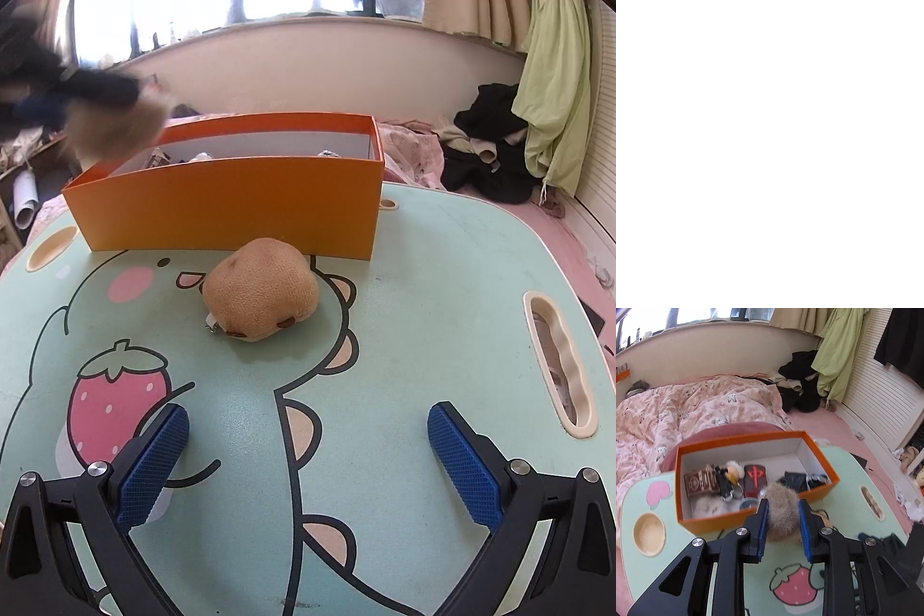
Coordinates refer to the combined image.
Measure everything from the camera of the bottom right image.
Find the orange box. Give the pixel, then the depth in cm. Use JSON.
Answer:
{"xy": [712, 523], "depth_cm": 16.6}

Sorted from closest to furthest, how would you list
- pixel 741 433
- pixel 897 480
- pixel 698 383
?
1. pixel 741 433
2. pixel 897 480
3. pixel 698 383

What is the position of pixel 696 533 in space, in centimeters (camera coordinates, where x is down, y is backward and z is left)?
(10.8, -18.3, 11.6)

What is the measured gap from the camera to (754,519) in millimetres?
89

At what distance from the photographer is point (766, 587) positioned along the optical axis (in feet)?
0.489

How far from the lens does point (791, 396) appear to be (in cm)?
92.3

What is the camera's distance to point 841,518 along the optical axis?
0.237 meters

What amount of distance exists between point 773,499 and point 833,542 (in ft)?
0.212

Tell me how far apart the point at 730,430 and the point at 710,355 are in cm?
109.7

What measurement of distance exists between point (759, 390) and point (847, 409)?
2.177 ft

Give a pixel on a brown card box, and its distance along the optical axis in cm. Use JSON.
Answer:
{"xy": [701, 482], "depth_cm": 21.3}

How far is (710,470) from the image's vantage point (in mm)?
224

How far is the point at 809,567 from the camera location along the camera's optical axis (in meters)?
0.174

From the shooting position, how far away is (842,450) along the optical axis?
1.231 ft

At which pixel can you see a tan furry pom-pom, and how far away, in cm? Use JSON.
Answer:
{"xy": [782, 509], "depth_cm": 10.6}

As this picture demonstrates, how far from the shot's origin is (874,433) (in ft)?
2.414

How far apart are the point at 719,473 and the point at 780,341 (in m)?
1.367

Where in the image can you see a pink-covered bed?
(676, 412)

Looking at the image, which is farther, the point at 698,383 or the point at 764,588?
the point at 698,383

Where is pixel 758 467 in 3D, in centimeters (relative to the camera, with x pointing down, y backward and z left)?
(0.9, -24.8, 2.0)

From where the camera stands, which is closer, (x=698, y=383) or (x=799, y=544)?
(x=799, y=544)

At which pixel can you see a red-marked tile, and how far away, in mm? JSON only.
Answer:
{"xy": [754, 477], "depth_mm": 232}
